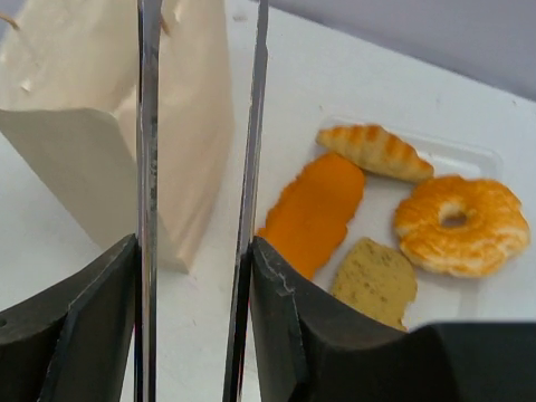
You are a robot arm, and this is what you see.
which way from the jaws is the brown slice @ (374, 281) in the image, right or left?
Answer: right
is the orange pastry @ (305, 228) sitting to the left of the fingers? (yes/no)
Answer: no
